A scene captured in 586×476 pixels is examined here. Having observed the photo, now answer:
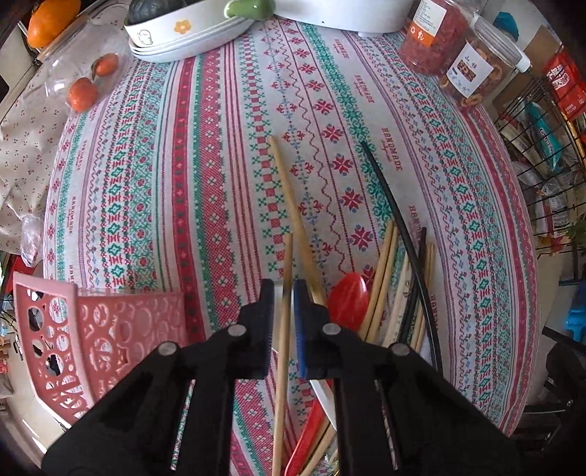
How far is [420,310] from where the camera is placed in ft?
0.44

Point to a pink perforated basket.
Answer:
(92, 341)

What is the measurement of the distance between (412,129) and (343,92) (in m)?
0.07

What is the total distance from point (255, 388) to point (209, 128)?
204mm

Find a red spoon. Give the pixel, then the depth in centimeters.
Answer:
(348, 302), 13.5 centimeters

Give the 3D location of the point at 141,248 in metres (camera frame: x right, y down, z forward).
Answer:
(-0.109, 0.014, 0.149)

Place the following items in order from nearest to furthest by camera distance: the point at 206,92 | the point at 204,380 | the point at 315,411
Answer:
the point at 204,380
the point at 315,411
the point at 206,92

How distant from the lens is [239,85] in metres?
0.18

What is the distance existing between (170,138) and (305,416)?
0.813 feet

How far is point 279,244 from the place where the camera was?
150mm

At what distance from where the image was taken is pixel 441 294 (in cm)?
13.8

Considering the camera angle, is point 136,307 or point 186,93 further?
point 186,93

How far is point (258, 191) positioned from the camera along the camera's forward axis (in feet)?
0.51

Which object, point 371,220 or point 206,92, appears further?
point 206,92

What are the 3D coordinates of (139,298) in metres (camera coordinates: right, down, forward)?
(-0.071, 0.034, 0.091)

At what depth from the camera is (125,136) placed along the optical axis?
0.17 meters

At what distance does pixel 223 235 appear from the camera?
0.15m

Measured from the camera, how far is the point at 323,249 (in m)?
0.15

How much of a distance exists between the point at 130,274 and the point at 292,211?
0.444 feet
